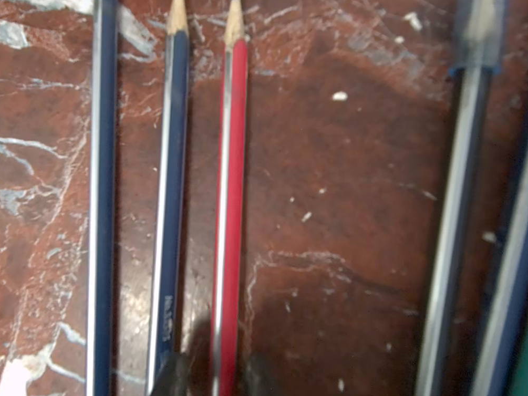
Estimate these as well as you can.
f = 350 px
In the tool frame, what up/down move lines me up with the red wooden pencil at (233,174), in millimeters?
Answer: Up: 43 mm
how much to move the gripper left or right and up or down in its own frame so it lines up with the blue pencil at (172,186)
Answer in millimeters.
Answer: Left: 12 mm, up: 38 mm
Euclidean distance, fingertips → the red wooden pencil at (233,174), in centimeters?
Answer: Approximately 4.9 cm
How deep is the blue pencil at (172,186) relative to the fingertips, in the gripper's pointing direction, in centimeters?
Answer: Approximately 2.5 cm
